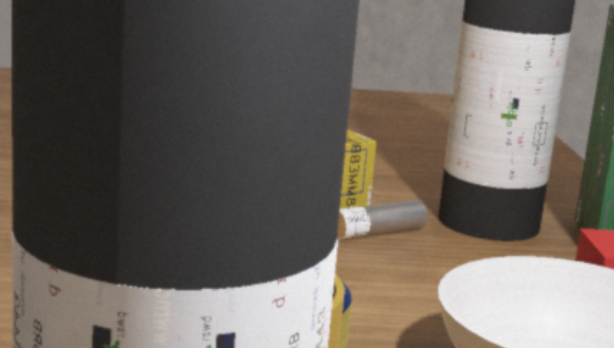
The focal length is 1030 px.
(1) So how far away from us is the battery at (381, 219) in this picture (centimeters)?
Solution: Around 72.5 cm.
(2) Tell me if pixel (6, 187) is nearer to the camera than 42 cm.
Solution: no
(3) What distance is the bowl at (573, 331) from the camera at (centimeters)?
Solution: Maybe 57.2 cm.
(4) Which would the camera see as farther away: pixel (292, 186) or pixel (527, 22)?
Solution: Farther: pixel (527, 22)
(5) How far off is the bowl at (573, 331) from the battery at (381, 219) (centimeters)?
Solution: roughly 18.8 cm
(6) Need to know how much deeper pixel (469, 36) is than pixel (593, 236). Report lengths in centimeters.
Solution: Pixel (469, 36) is 9.6 cm farther back.
